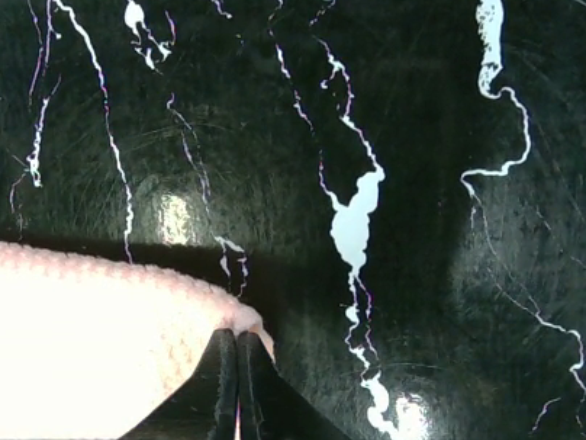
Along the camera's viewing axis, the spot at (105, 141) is 0.169 m out.
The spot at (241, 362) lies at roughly 0.118 m from the camera.
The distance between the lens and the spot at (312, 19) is 0.155 m.
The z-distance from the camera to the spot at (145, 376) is 0.163 m.
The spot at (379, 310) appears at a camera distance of 0.166 m.
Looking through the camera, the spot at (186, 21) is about 0.159 m away.
